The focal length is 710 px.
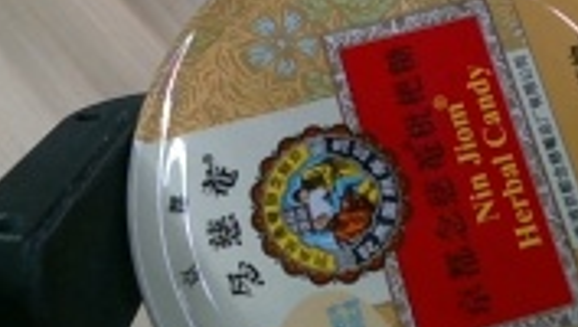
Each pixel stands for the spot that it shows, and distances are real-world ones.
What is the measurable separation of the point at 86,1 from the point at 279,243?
0.20 meters

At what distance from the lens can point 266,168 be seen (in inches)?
2.90

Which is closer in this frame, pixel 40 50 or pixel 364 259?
pixel 364 259

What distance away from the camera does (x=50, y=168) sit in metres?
0.08

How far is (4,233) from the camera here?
0.06 m

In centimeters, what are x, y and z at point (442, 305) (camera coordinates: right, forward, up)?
(1.5, 7.0, -1.4)

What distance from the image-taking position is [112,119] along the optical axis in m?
0.09

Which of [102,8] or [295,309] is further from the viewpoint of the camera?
[102,8]

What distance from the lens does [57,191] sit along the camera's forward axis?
0.231 ft

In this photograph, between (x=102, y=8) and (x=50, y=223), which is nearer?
(x=50, y=223)

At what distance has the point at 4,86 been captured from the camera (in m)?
0.24

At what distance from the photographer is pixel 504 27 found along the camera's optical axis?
0.07m

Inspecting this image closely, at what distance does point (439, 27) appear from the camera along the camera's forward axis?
75 millimetres

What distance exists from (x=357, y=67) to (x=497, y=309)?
0.03 metres

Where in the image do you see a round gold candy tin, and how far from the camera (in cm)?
(426,197), 7.2 cm

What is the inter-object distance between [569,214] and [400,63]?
0.91 inches

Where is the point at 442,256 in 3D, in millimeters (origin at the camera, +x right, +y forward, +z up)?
(15, 71, -9)
